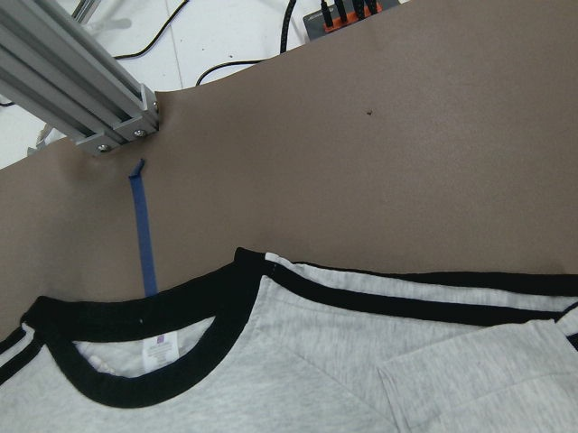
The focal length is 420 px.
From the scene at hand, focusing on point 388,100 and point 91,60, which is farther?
point 388,100

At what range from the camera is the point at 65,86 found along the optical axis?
27.0 centimetres

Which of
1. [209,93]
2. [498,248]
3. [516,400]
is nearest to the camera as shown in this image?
[516,400]

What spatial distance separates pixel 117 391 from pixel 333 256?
0.169 metres

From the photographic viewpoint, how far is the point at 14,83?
260mm

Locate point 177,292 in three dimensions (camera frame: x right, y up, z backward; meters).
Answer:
(-0.078, -0.054, -0.288)

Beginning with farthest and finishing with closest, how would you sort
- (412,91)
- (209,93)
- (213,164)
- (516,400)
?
(209,93) → (213,164) → (412,91) → (516,400)

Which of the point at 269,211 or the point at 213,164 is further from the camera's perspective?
the point at 213,164

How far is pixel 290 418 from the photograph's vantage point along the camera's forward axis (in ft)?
0.810

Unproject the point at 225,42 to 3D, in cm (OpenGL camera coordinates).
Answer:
(-7.6, 20.3, -49.1)

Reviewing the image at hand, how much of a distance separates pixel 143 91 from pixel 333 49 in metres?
0.149

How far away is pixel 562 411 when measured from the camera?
0.210 meters

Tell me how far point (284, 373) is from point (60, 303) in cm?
17.6

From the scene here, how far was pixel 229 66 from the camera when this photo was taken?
47.5cm

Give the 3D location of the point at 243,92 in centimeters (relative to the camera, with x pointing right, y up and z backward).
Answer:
(-3.7, 9.7, -33.0)

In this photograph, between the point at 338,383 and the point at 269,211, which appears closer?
the point at 338,383

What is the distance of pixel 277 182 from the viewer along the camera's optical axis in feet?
0.978

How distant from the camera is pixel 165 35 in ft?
1.718

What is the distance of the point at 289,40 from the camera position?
46.0cm

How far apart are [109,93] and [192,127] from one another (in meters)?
0.066

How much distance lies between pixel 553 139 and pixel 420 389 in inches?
6.76

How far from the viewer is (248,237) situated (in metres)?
0.291

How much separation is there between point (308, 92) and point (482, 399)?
0.754ft
